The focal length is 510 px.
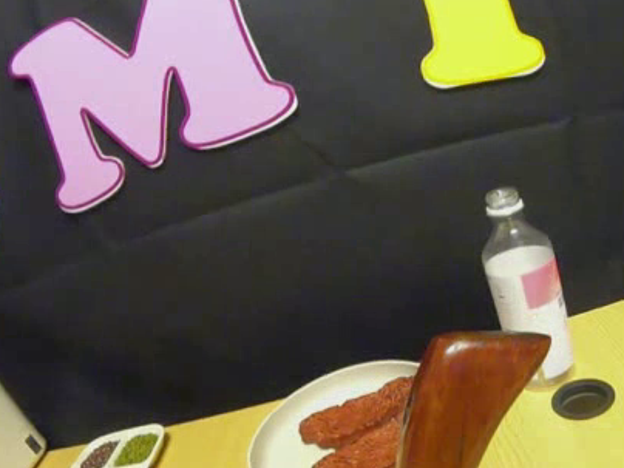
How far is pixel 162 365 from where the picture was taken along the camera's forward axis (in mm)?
685

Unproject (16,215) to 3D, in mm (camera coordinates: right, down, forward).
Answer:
(-453, -53, 653)

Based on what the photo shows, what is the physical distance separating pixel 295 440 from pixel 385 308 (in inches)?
9.70

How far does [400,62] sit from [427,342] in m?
0.408

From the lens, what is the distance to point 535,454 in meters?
0.299

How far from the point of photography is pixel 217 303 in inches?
25.63

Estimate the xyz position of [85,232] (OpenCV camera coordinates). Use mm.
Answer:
(-320, -15, 647)

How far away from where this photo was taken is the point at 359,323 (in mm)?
636

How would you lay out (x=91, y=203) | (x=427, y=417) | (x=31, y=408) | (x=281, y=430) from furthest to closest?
(x=31, y=408) → (x=91, y=203) → (x=281, y=430) → (x=427, y=417)

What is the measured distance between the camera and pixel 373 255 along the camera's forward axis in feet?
2.011

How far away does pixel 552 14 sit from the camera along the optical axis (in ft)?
1.714

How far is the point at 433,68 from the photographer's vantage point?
55.5 cm

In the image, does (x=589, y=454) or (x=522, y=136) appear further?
(x=522, y=136)

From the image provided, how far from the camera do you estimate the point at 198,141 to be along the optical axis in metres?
0.603

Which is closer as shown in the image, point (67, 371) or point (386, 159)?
point (386, 159)

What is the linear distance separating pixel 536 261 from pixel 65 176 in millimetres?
604

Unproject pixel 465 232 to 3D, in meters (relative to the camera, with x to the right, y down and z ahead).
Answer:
(0.188, -0.005, 0.593)

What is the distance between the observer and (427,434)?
98 mm

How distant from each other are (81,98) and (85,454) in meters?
0.536

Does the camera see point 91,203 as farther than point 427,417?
Yes

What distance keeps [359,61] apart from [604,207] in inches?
14.84

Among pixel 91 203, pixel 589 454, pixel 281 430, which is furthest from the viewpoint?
pixel 91 203

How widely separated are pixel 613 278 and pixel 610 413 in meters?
0.351
